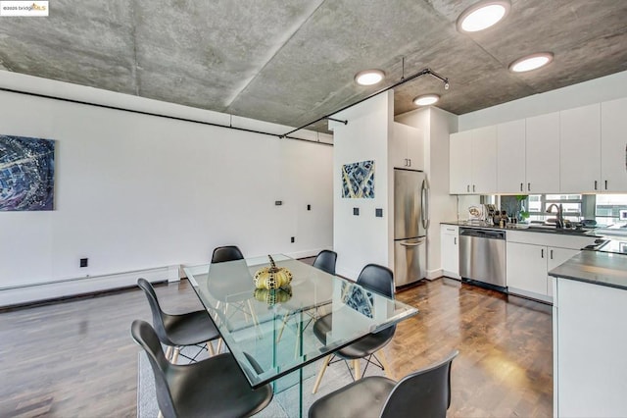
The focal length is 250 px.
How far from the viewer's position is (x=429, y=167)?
4195 mm

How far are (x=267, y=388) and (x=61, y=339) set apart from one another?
8.53ft

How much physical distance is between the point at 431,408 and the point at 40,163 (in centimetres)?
483

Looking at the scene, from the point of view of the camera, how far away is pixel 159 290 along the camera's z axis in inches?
147

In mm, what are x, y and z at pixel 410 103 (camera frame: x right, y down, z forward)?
(1618, -1748, 4121)

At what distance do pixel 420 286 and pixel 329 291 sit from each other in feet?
8.23

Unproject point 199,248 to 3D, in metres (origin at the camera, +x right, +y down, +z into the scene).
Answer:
(-2.04, 0.71, 4.45)

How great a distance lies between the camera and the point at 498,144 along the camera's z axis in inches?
154

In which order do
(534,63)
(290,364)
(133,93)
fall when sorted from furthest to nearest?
(133,93)
(534,63)
(290,364)

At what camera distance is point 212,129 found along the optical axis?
14.9 ft

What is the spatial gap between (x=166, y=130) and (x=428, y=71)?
3974 millimetres

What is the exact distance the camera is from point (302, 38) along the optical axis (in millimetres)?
2438

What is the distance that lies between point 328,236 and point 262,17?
15.6ft

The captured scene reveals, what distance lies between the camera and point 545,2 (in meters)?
2.00

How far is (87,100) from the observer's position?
3.56 metres

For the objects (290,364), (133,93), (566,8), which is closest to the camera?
(290,364)

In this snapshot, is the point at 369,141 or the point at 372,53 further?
the point at 369,141

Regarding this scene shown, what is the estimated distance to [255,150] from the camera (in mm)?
5039

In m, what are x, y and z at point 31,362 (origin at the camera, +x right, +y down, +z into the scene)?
(-2.37, 1.29, 2.09)

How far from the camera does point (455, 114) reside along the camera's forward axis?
4680 mm

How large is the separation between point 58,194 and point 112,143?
968 mm

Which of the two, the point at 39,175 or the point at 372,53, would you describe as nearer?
the point at 372,53

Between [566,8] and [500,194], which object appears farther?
[500,194]
